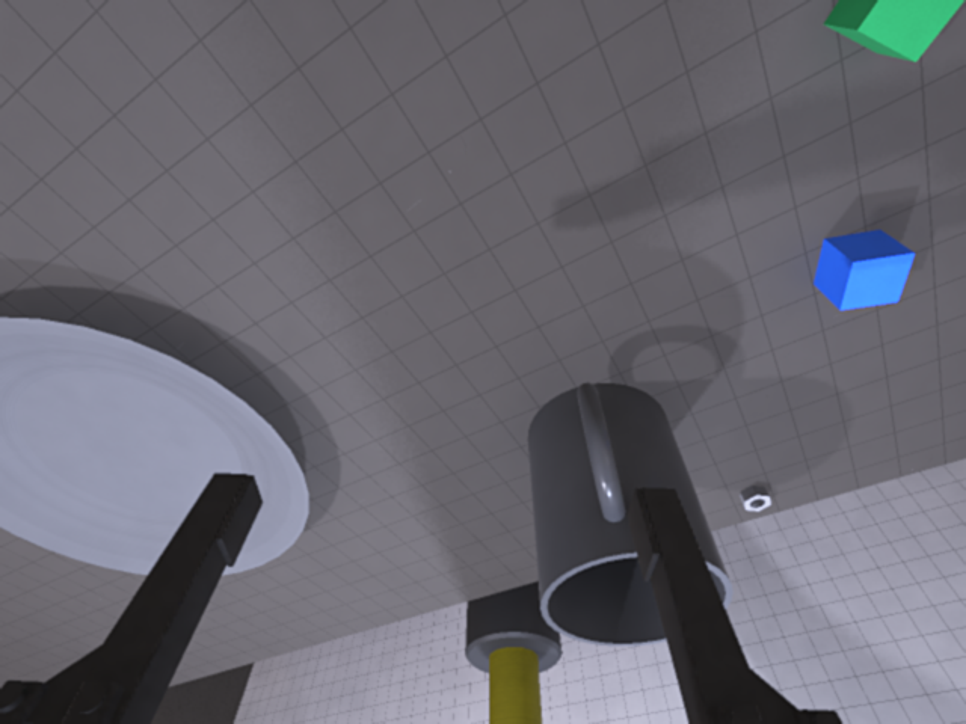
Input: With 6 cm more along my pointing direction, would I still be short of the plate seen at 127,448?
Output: yes
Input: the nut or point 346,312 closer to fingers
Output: point 346,312
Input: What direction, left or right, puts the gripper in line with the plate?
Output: left
